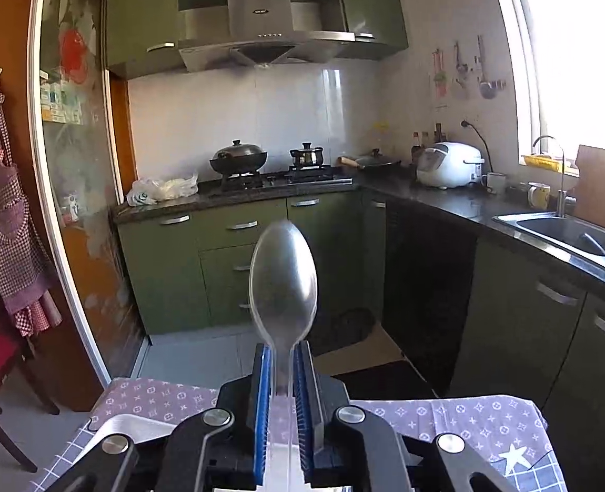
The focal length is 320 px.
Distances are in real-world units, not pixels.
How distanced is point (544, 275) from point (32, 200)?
4.995 ft

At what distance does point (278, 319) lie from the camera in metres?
0.124

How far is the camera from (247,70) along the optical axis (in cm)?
188.0

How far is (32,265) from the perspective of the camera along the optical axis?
86.7cm

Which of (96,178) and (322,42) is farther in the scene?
(322,42)

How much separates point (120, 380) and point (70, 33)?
150.4 centimetres

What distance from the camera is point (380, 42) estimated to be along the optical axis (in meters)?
1.641

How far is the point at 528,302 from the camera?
2.155ft

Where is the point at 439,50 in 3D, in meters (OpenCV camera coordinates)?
(0.803, -1.140, 1.510)

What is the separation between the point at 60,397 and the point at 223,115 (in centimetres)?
189.0

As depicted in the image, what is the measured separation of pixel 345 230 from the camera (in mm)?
1733

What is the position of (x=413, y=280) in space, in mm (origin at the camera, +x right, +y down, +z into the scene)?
(461, 134, 1281)

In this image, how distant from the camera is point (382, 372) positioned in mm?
1396

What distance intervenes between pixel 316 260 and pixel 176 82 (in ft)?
4.737

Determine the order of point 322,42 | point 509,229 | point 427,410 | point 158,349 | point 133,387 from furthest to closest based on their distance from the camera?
point 158,349 > point 322,42 > point 509,229 > point 133,387 > point 427,410

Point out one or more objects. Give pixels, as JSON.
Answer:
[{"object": "clear spoon", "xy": [283, 279]}]

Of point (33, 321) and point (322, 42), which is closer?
point (33, 321)

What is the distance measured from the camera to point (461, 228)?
91.7cm
